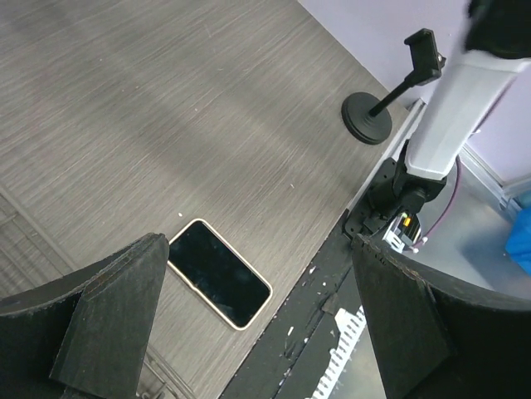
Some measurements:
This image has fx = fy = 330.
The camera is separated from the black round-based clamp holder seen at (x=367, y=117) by 0.628 metres.
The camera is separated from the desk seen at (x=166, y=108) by 0.490 metres.
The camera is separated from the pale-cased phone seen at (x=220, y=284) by 0.428 metres.
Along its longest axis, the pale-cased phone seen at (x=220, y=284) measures 0.152 metres.
